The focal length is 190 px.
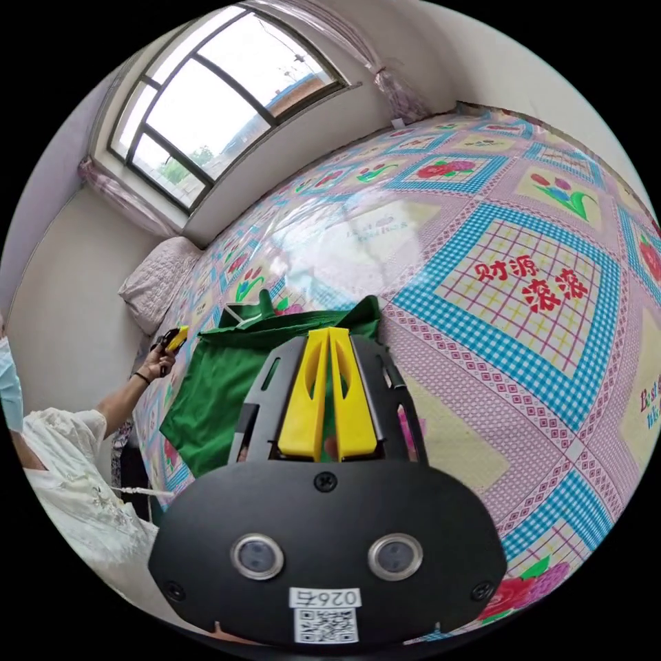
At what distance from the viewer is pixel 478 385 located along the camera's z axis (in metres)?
0.167

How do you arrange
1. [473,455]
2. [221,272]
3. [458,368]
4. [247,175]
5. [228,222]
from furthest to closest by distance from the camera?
[228,222], [247,175], [221,272], [458,368], [473,455]

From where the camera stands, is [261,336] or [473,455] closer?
[473,455]

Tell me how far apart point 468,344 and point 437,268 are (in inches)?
5.02

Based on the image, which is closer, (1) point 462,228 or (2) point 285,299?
(1) point 462,228

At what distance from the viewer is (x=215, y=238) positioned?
1899mm

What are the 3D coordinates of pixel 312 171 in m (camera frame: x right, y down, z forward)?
(-0.124, -1.099, 1.018)

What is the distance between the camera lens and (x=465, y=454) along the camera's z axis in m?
0.144

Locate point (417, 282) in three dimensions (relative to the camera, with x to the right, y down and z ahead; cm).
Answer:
(12.9, -7.9, 26.4)

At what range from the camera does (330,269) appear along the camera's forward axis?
0.393 meters

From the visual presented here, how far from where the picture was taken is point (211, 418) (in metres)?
0.358

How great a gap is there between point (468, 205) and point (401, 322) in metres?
0.292

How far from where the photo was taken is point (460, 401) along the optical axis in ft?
0.561

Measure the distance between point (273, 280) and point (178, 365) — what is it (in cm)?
62.4

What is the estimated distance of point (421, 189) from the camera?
35.9 cm

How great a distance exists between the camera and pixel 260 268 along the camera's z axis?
0.617 metres

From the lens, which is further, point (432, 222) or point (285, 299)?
point (285, 299)

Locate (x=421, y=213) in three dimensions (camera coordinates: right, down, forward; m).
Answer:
(0.185, -0.249, 0.324)

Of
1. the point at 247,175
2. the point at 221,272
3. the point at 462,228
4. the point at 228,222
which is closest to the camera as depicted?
the point at 462,228

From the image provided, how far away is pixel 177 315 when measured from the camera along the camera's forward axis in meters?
1.177

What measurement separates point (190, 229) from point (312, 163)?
1648 millimetres

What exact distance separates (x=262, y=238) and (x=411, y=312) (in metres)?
0.790

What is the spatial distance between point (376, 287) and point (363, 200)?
0.355 meters
